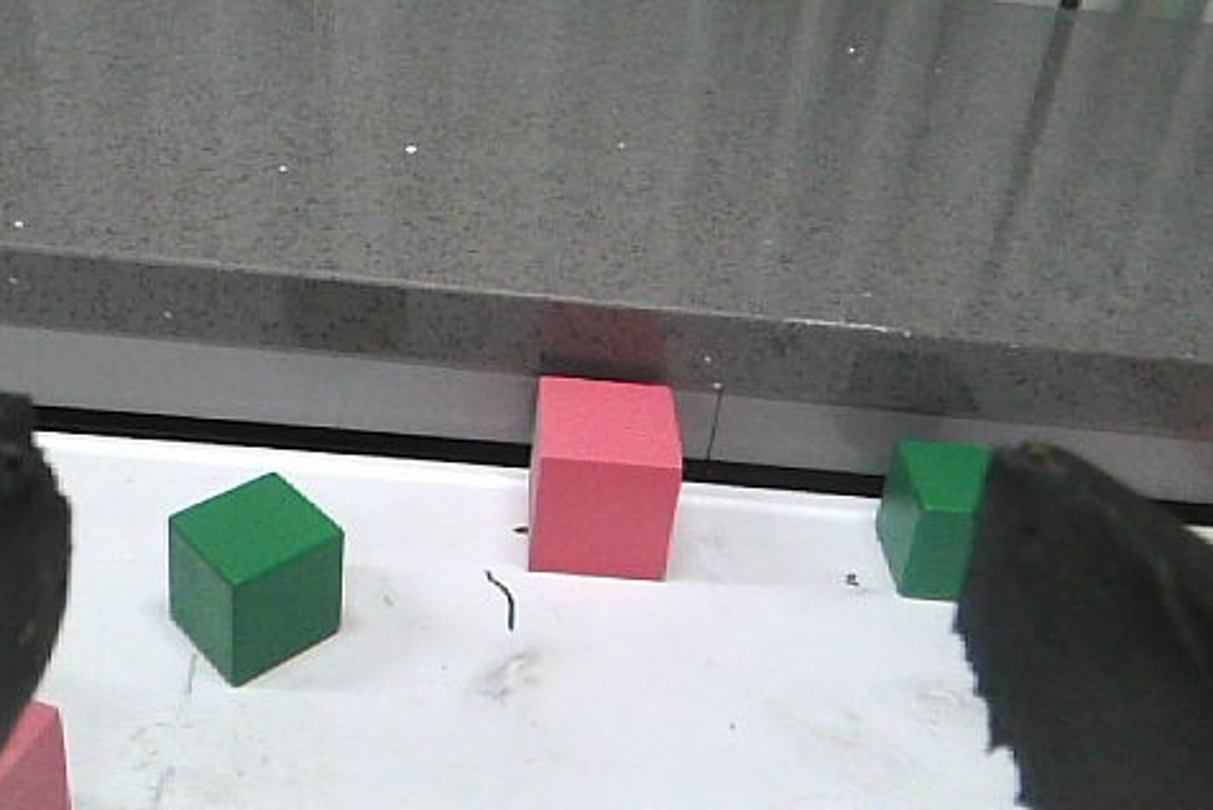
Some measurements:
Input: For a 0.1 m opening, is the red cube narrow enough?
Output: yes
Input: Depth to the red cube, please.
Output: approximately 0.510 m
